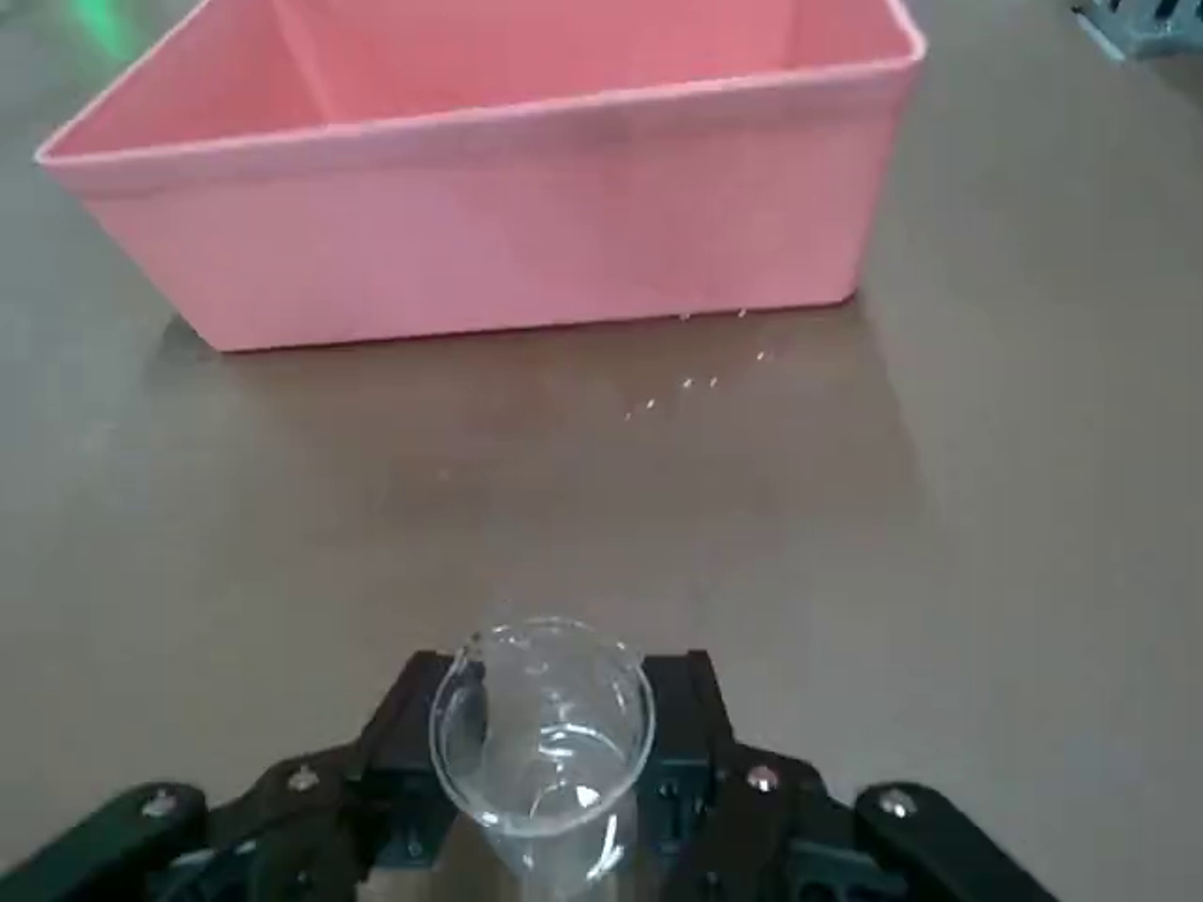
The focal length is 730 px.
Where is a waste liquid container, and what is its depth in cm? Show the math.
Location: (529, 226)
Endpoints: (53, 175), (882, 175)
Apparent size = 882 - 53 = 829 px
Physical size ≈ 30.3 cm
Depth = focal length × physical size / apparent size = 730 × 30.3 / 829 = 26.7 cm
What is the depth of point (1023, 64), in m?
0.434
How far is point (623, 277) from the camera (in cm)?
29.9
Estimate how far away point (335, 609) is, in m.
0.245
